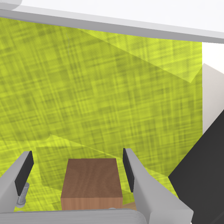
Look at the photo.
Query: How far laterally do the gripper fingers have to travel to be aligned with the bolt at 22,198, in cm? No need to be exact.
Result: 5 cm to the left
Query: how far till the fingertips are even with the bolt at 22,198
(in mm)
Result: 13 mm
